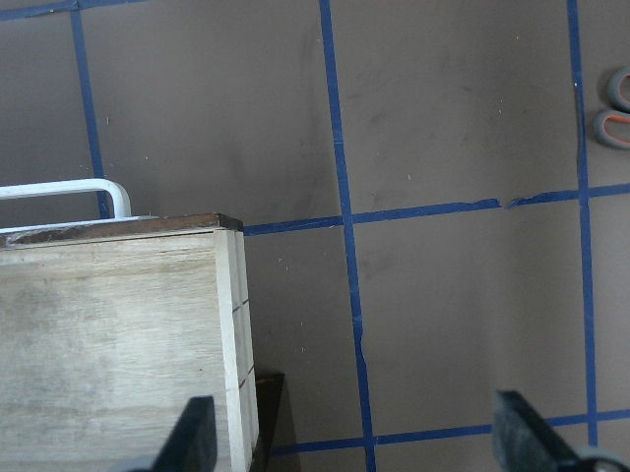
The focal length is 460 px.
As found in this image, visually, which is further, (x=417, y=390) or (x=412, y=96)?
(x=417, y=390)

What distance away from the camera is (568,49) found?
43.9cm

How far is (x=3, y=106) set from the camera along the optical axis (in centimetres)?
45.2

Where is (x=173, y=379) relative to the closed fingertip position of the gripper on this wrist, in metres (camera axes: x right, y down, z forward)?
(-0.123, 0.053, 0.196)

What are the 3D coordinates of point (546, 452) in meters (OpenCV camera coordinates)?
(0.056, 0.053, 0.111)

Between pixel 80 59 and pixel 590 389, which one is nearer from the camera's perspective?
pixel 80 59

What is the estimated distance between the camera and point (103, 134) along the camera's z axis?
0.454 metres

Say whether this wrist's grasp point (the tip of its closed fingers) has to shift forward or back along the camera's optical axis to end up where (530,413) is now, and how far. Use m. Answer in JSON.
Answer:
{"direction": "back", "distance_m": 0.033}

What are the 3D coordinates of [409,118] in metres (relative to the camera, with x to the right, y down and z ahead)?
(0.092, -0.117, 0.449)

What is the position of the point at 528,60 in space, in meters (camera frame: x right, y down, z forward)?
(0.205, -0.172, 0.441)

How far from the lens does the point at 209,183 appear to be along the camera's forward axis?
459mm

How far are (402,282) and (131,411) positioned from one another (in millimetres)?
273

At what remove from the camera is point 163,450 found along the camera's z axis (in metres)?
0.113

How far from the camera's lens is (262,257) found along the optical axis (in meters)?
0.467

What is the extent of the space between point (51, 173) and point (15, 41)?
0.431ft

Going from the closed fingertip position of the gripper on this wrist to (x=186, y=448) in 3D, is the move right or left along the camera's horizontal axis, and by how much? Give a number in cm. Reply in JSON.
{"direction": "left", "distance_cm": 4.5}

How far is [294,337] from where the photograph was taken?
0.477m

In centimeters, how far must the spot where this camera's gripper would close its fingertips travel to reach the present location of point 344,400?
34.4

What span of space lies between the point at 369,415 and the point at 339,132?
29.7cm

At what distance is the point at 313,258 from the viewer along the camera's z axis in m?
0.466

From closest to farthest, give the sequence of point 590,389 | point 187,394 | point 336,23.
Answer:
point 187,394, point 336,23, point 590,389

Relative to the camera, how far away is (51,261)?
0.359 m

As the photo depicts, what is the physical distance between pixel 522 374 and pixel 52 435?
1.447ft

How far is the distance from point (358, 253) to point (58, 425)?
0.300 meters

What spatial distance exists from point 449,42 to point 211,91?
0.236 metres

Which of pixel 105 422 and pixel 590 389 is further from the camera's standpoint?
pixel 590 389

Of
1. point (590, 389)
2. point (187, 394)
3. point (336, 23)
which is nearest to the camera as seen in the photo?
point (187, 394)
